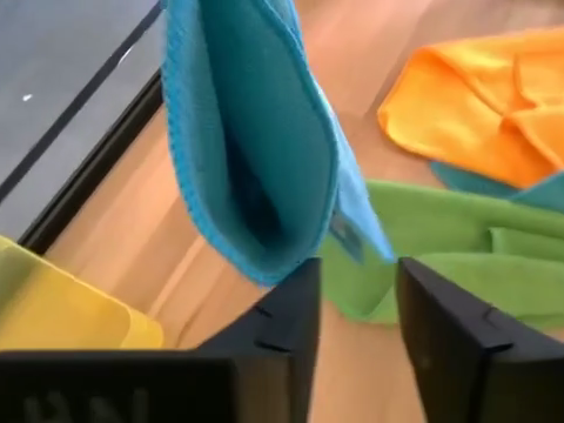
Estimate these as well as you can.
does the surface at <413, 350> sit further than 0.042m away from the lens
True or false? True
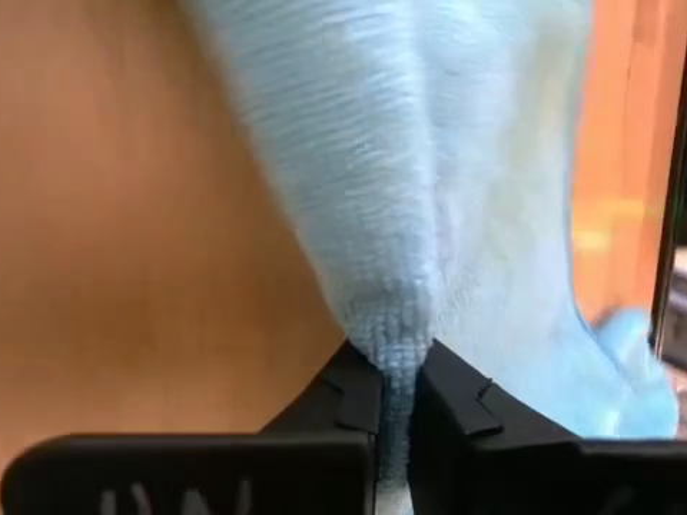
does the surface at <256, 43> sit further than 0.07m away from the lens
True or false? True
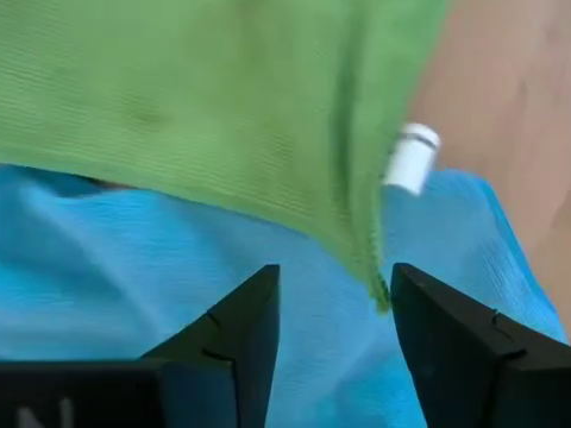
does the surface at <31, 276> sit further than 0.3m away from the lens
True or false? False
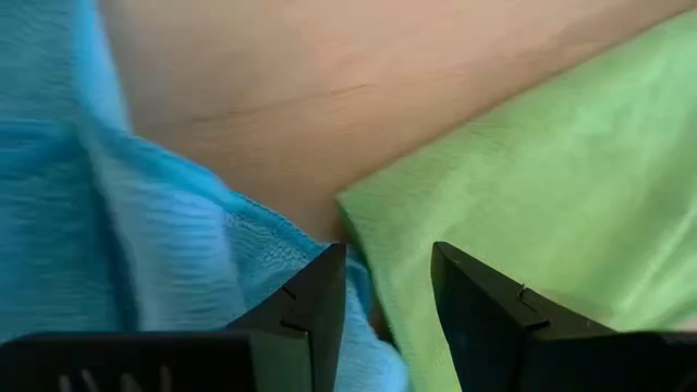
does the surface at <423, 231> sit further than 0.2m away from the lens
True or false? False
